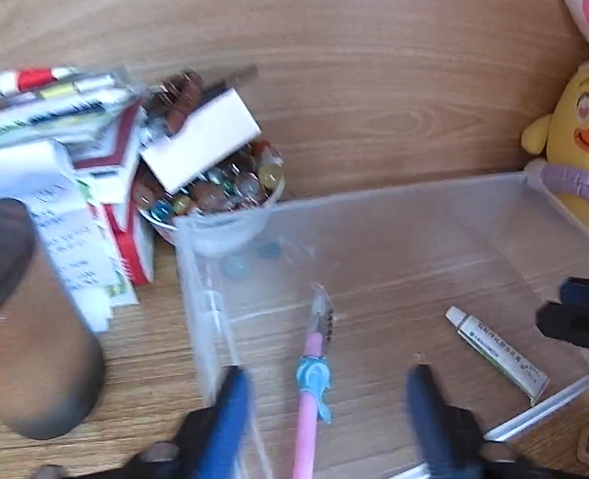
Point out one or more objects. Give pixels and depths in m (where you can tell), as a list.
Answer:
- small white tube (497,353): 0.215 m
- clear plastic bin (487,207)
- brown lidded canister (0,317): 0.128 m
- blue charm (312,376): 0.204 m

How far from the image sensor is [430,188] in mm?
242

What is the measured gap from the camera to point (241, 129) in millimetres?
243

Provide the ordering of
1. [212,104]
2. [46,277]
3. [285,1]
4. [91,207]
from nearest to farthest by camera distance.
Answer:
[46,277] → [91,207] → [212,104] → [285,1]

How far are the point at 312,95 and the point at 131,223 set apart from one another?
17.4 cm

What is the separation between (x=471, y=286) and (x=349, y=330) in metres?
0.103

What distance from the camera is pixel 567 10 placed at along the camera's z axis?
0.284 meters

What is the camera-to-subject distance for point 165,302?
0.263m

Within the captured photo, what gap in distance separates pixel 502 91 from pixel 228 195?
0.952 feet

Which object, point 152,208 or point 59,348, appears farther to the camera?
point 152,208

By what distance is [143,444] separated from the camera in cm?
18.7

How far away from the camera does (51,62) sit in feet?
0.776

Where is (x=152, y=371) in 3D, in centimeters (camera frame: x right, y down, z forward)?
(-8.8, 7.8, 22.3)

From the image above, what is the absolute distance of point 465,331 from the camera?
0.751ft

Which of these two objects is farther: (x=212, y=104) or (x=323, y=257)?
(x=323, y=257)

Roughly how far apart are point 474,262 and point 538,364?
9.8cm

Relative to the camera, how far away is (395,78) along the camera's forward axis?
1.041 ft

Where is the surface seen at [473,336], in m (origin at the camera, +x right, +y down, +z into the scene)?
(0.111, 0.059, 0.226)
